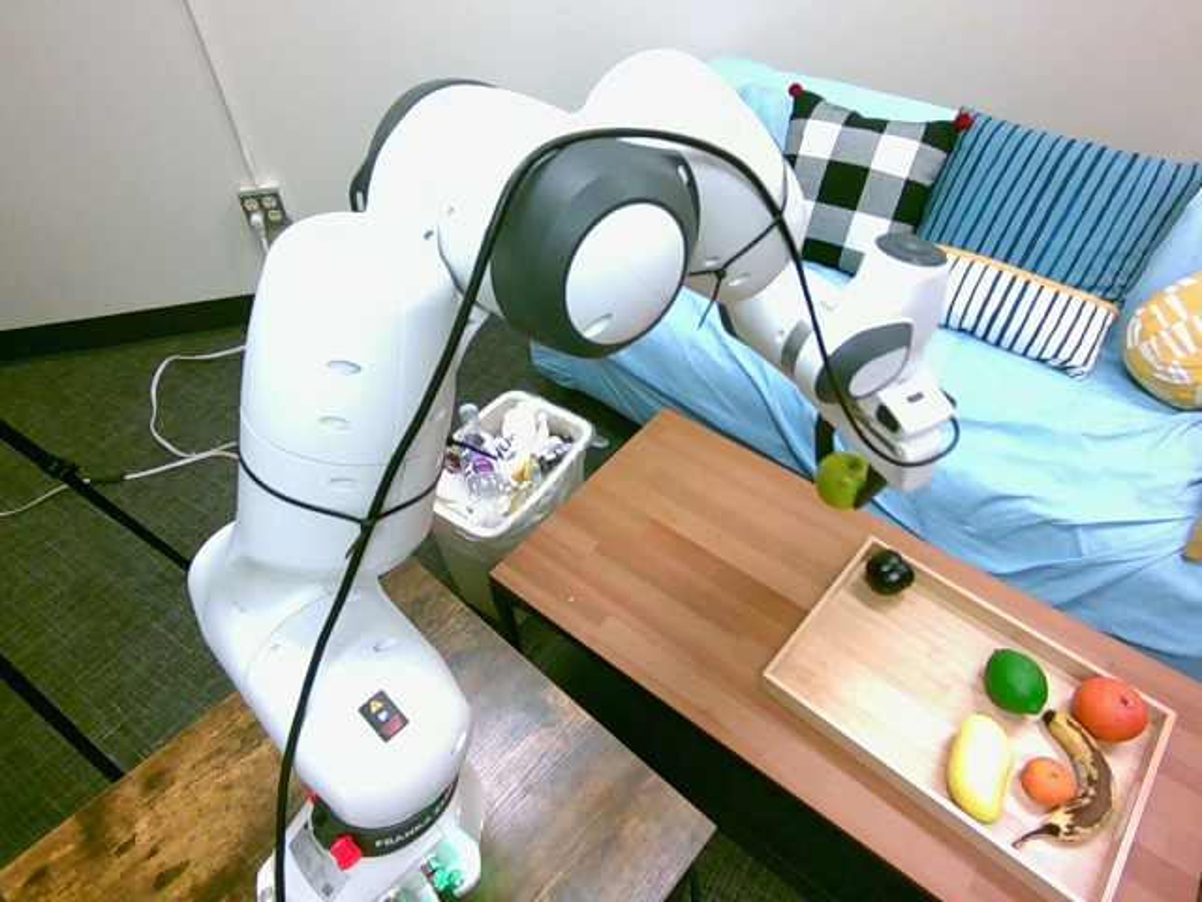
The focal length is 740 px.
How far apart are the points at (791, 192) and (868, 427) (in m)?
0.41
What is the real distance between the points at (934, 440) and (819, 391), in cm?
16.7
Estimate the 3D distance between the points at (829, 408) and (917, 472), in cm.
13.6
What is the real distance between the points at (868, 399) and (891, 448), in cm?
6.5
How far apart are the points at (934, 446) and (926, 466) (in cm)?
2.6
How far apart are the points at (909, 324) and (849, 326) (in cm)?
6.7
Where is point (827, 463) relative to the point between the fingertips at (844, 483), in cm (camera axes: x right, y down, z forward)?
-1.7, -2.6, 1.5
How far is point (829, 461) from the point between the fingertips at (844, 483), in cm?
3.5
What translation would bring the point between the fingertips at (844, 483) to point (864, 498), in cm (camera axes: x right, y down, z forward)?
1.0, 1.6, -4.5
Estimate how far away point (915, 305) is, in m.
0.69
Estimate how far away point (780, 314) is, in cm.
70.0
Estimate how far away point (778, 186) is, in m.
0.48
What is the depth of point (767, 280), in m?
0.52
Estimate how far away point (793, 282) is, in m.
0.71
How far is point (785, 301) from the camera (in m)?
0.70
